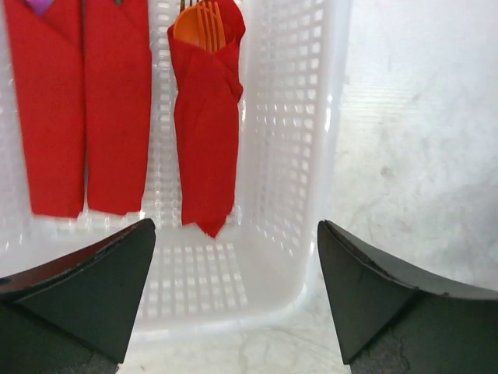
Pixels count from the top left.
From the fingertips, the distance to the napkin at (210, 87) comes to 14.3 centimeters.
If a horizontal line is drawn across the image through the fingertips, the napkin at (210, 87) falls above it.
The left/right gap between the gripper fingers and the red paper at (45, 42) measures 14.5 centimeters left.
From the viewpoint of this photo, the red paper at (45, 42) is 22.2 centimeters away.
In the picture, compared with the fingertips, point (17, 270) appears lower.
